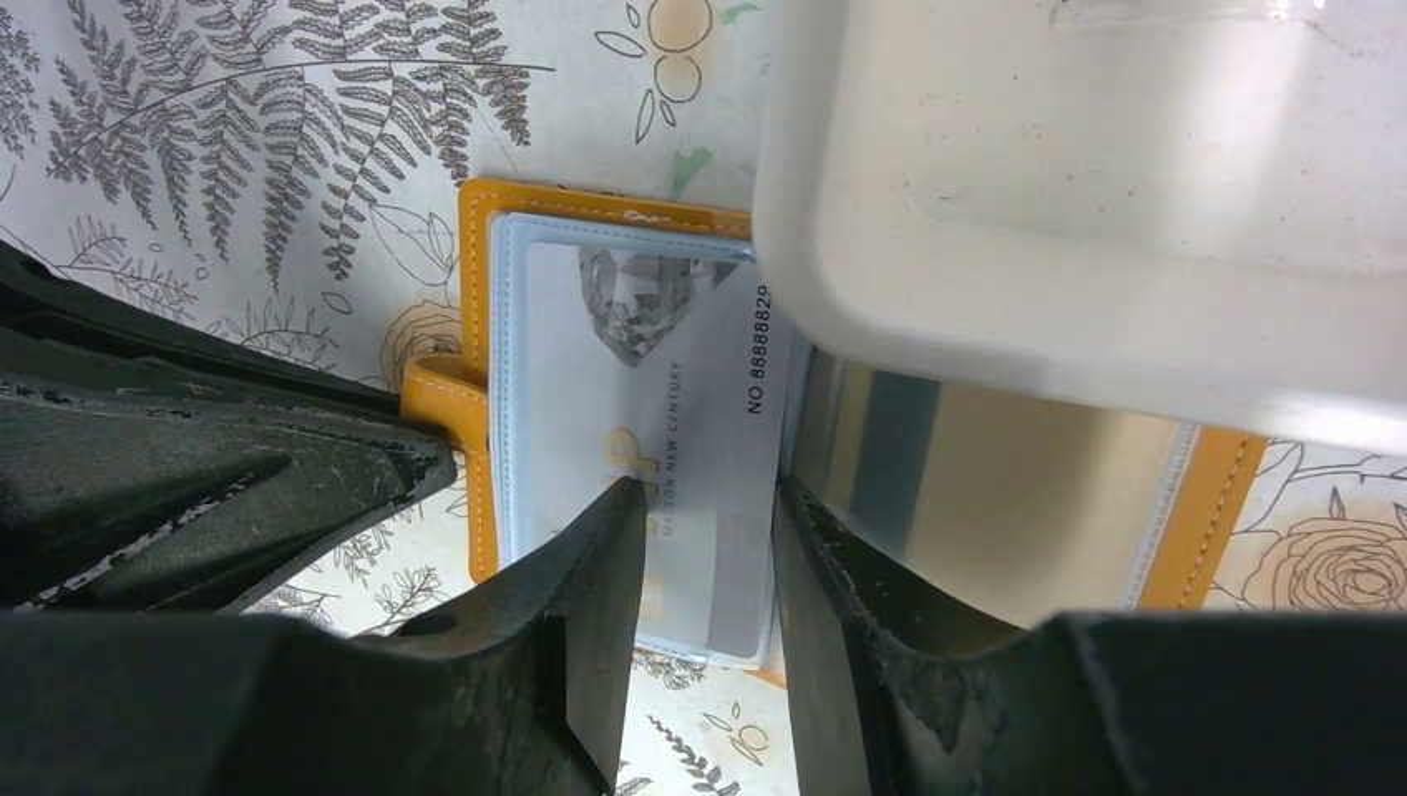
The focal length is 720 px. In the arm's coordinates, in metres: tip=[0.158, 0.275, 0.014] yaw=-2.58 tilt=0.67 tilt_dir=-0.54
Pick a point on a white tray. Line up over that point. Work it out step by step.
White tray: at (1082, 208)
Where the gripper would land: (706, 494)
Error right in the image ≈ 0.065 m
Error up in the image ≈ 0.057 m
Image right, in the arm's axes = (cos(yaw), sin(yaw)) = (cos(-2.58), sin(-2.58)) = (-0.846, -0.533)
Image up, in the arm's axes = (-sin(yaw), cos(yaw)) = (0.533, -0.846)
Move = error right × image right + error up × image up = 0.065 × (-0.846, -0.533) + 0.057 × (0.533, -0.846) = (-0.025, -0.083) m
Target = tip + move = (0.158, 0.275) + (-0.025, -0.083) = (0.133, 0.192) m
Length of the move = √((-0.025)² + (-0.083)²) = 0.087 m
Lined up to begin with (within 0.02 m)? 0.087 ≥ 0.02, so no
